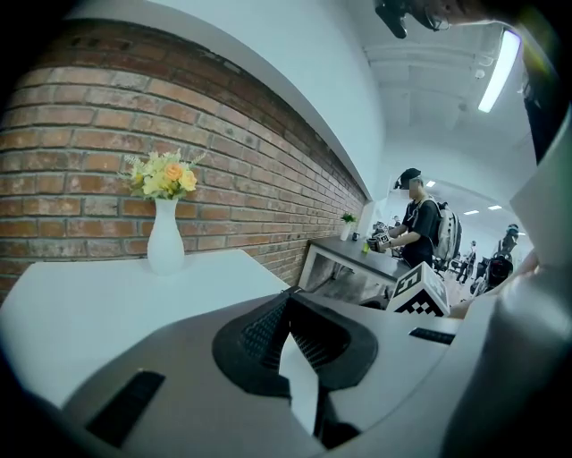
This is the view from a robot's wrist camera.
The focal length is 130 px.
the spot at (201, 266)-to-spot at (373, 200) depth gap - 1826 millimetres
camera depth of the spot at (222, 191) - 438 millimetres
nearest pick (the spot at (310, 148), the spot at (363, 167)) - the spot at (310, 148)
